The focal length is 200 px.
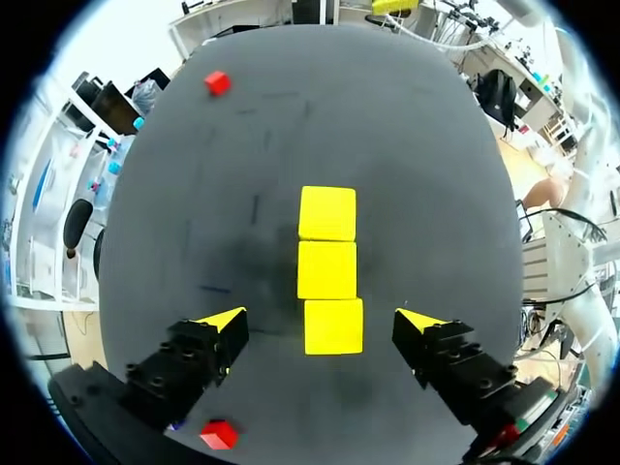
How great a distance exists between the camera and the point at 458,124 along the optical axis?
0.793 ft

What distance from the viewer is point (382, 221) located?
20.4 centimetres

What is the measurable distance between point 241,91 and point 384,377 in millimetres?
434

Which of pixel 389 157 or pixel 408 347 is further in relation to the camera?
pixel 389 157

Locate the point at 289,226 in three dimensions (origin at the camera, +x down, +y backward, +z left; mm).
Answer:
(-11, -203, 30)

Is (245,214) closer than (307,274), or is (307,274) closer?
(307,274)

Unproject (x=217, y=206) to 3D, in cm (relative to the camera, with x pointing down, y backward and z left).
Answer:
(-3.4, -20.7, 11.4)

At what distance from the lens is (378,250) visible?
19.8 cm

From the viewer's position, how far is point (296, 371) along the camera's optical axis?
17.2 cm

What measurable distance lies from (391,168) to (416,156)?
0.143 ft

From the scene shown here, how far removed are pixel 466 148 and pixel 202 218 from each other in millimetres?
376

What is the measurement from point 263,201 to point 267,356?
16.0 centimetres

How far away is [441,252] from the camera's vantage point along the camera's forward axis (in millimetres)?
197

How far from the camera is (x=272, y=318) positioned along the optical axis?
184 millimetres

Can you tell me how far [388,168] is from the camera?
0.218m

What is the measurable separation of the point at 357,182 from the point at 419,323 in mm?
165

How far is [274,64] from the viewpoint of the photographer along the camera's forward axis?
265 millimetres

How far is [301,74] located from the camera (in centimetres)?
25.6

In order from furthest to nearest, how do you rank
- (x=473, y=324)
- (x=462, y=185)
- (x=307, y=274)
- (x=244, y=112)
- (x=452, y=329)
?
(x=244, y=112) → (x=462, y=185) → (x=473, y=324) → (x=307, y=274) → (x=452, y=329)

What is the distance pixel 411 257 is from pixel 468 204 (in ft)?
0.382

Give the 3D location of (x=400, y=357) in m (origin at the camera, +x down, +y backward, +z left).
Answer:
(0.126, -0.174, -0.085)

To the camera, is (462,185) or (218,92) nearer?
(462,185)

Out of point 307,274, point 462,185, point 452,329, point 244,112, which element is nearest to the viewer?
point 452,329
